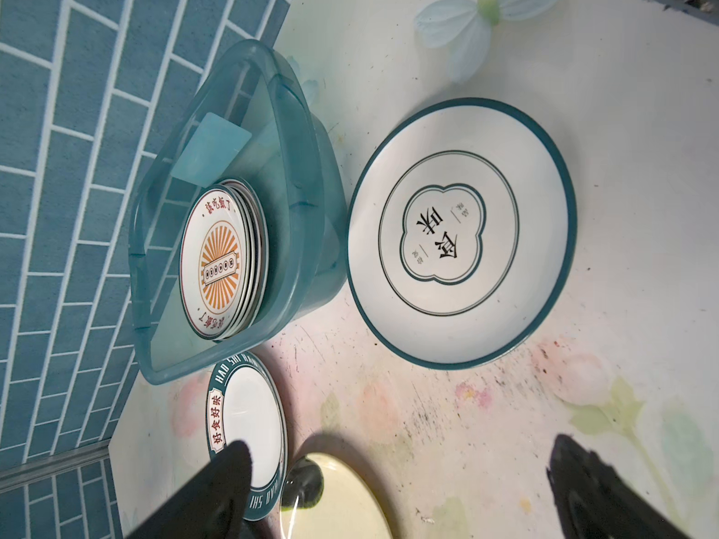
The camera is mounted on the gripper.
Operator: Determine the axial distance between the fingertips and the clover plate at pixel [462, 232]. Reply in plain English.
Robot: For the fingertips to be even with the clover plate at pixel [462, 232], the arm must advance 16.4 centimeters.
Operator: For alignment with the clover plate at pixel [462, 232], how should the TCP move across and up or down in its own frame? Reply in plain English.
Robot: To aim the arm at the clover plate at pixel [462, 232], jog it 5.6 centimeters to the right and 0.8 centimeters up.
